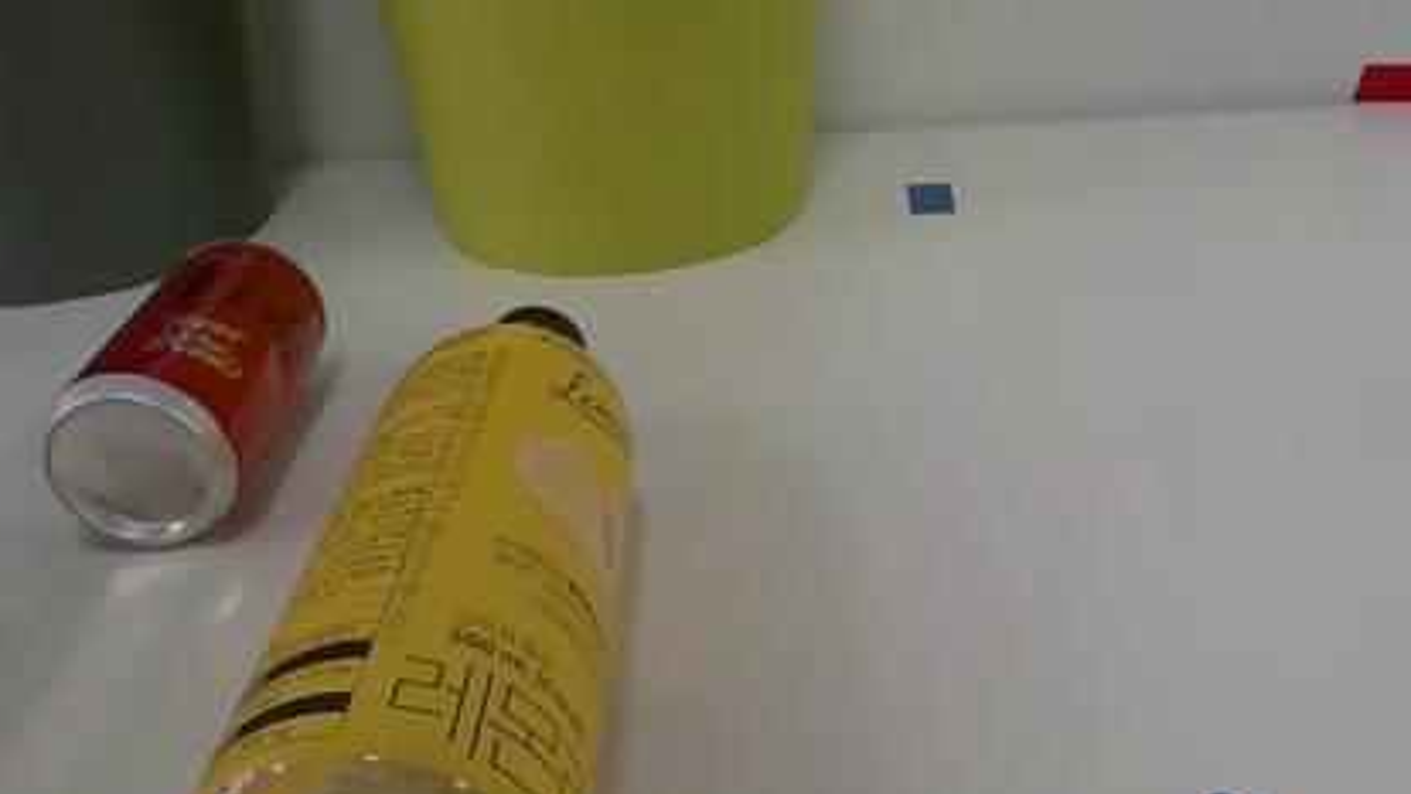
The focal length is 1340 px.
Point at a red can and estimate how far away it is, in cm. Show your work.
Location: (189, 386)
Opposite edges: (118, 333), (264, 461)
Size in pixels = √((264 - 118)² + (461 - 333)²) = 194 px
Real size ≈ 5.4 cm
Depth = focal length × real size / size in pixels = 1340 × 5.4 / 194 = 37.3 cm
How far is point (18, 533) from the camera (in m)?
0.383
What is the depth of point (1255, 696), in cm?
28.9
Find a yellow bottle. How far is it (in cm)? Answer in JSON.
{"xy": [454, 669], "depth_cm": 21.5}
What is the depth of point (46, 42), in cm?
48.9
